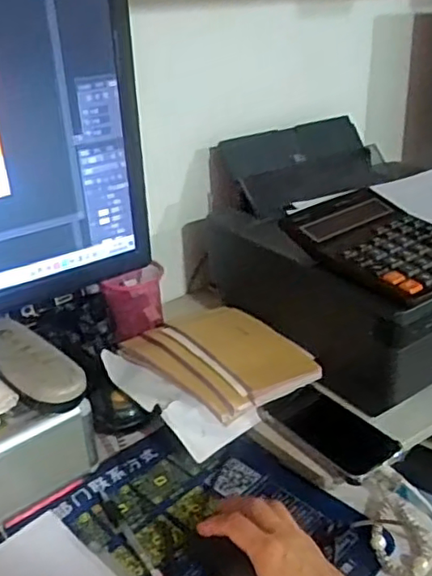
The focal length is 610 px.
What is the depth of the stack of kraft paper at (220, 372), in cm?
74.4
